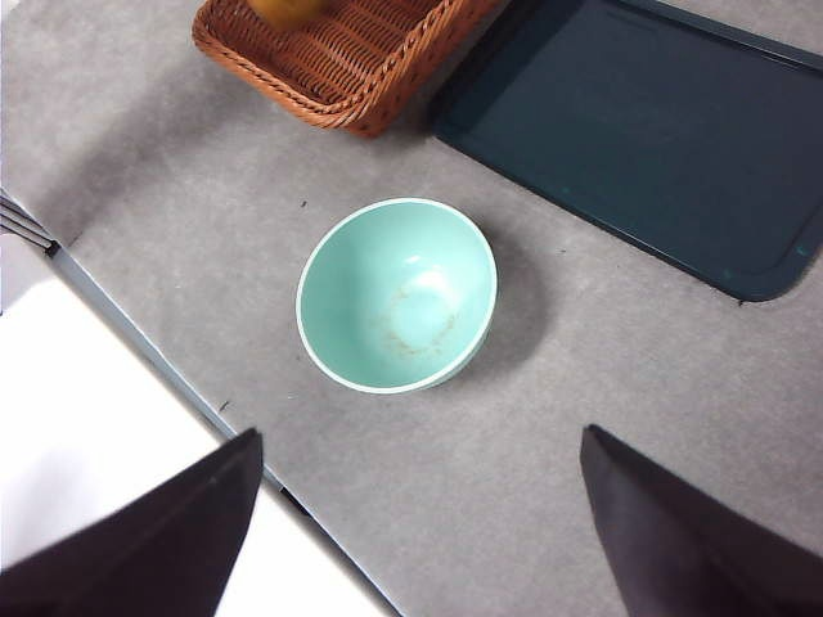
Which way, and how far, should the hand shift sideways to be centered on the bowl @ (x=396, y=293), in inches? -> Left: 0.7 inches
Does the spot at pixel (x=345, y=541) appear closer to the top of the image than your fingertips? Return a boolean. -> False
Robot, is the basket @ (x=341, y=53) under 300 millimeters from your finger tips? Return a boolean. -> False
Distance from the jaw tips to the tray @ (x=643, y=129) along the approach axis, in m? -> About 0.293 meters
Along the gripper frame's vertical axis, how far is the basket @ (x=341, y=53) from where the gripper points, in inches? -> Up: 3.7 inches
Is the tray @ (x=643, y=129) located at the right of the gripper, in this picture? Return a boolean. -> True
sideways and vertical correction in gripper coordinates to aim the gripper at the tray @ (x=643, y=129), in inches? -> Right: 5.7 inches, up: 1.7 inches
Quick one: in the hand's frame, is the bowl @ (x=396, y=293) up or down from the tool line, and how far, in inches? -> Down: 2.4 inches
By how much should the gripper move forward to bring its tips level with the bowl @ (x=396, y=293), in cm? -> About 26.2 centimeters
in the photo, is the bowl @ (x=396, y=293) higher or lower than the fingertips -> Higher
